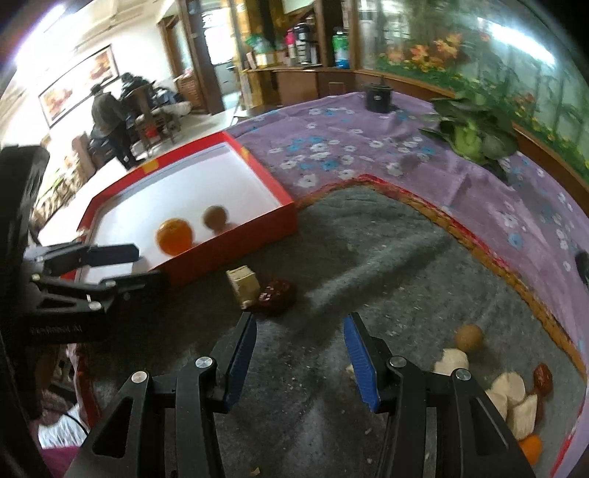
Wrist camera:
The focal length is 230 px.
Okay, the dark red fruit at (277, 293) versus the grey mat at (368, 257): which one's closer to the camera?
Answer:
The dark red fruit, I think.
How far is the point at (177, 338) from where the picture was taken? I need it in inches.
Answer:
It's 5.6 inches away.
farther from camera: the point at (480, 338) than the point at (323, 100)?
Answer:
no
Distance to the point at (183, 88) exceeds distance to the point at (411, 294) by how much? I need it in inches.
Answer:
Around 106.7 inches, I think.
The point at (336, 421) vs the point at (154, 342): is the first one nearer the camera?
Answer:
yes
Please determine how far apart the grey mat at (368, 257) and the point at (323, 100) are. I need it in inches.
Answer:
Looks like 17.8 inches.
